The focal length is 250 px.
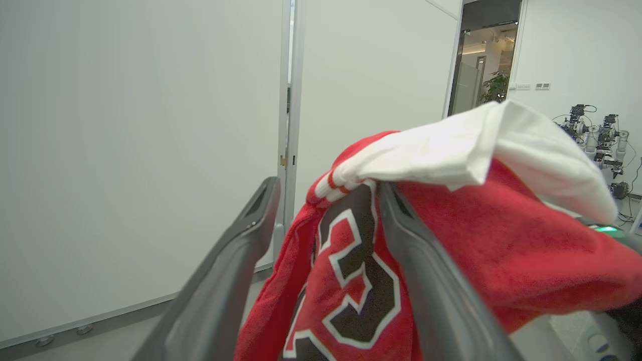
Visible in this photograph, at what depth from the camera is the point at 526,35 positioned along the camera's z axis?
11.041 feet

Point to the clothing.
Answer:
[350,291]

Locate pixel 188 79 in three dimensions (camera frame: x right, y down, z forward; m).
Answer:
(-0.360, -0.253, 0.658)

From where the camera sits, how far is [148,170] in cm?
64.5

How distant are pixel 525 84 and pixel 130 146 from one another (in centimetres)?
460.0

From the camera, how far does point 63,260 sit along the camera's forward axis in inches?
22.44

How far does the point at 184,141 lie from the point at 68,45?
0.31 m

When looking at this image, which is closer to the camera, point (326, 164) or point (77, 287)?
point (77, 287)

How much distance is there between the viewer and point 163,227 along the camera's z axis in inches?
27.36

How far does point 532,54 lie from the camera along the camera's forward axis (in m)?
3.33

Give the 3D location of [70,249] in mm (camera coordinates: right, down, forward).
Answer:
(-620, 194, 575)

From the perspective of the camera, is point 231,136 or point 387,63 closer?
point 231,136

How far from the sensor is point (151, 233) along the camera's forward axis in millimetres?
680

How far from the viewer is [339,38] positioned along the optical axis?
0.91 m

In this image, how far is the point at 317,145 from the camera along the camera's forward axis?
96.0 centimetres

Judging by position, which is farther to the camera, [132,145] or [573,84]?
[573,84]

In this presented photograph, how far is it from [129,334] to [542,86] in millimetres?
4767

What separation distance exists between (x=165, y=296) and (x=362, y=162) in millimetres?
895
